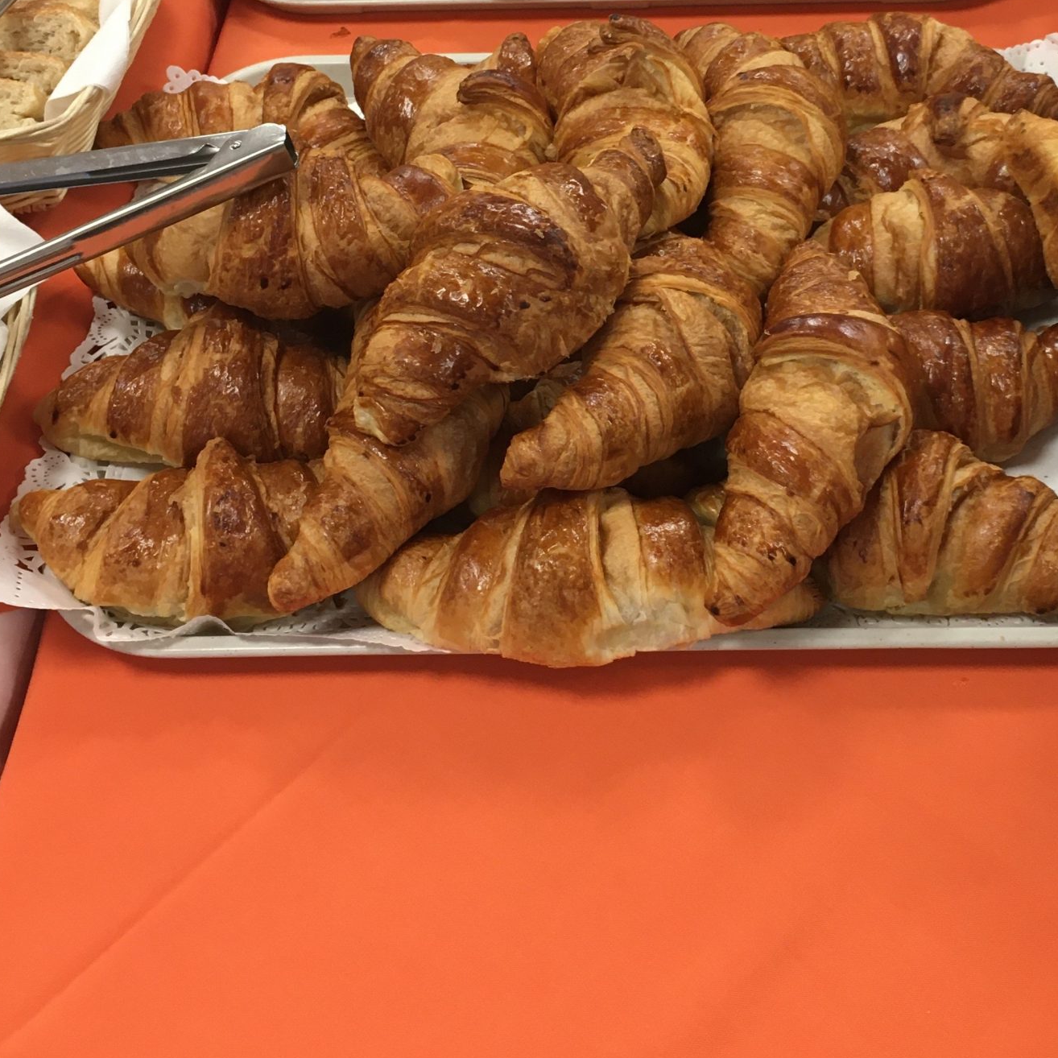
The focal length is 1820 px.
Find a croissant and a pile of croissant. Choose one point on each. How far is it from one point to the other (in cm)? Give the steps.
Croissant: at (561, 583), depth: about 61.2 cm
Pile of croissant: at (634, 344), depth: about 63.6 cm
Offset across the image: about 8.3 cm
Depth offset = 63.6 - 61.2 = 2.4 cm
Straight-line distance = sqrt(offset across the image^2 + depth offset^2) = sqrt(8.3^2 + 2.4^2) = 8.6 cm
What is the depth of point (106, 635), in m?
0.64
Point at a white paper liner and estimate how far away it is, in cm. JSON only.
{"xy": [1054, 457], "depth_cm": 68.6}
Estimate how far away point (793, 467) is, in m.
0.60
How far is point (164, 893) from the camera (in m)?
0.60
